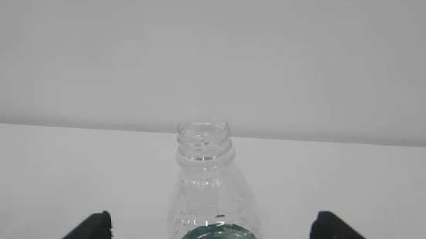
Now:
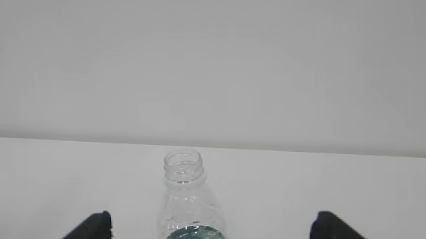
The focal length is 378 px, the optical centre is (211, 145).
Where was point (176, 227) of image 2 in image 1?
[193, 223]
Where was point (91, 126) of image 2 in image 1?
[103, 116]
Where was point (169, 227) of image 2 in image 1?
[184, 223]
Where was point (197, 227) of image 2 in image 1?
[221, 225]
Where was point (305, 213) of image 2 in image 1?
[353, 216]
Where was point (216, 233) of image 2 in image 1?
[247, 234]
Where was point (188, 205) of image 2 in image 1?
[210, 192]
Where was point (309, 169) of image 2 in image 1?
[354, 165]
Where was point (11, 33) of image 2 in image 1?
[16, 10]
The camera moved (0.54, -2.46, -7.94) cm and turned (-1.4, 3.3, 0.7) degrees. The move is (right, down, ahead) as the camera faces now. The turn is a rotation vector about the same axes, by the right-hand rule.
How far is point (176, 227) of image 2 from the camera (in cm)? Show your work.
Match in image 1: (193, 223)
Lens distortion: small
Corrected for the turn = (193, 223) rotated by (1.4, -3.3, -0.7) degrees = (172, 214)
Shift in y = 214 - 227 = -13 px
Pixels from centre = 214 - 145 = 69 px
Depth = (focal length * move down - pixels from centre * move ahead) / shift = (378 * (-2.46) - 69 * (-7.94)) / (-13) = (-929.88 - (-547.86)) / (-13) = -382.02 / (-13) = 29.4 cm
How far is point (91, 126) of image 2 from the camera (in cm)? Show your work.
Match in image 1: (103, 116)
Lens distortion: small
Corrected for the turn = (103, 116) rotated by (1.4, -3.3, -0.7) degrees = (78, 108)
Shift in y = 108 - 126 = -18 px
Pixels from centre = 108 - 145 = -37 px
Depth = (focal length * move down - pixels from centre * move ahead) / shift = (378 * (-2.46) - (-37) * (-7.94)) / (-18) = (-929.88 - 293.78) / (-18) = -1223.66 / (-18) = 68.0 cm
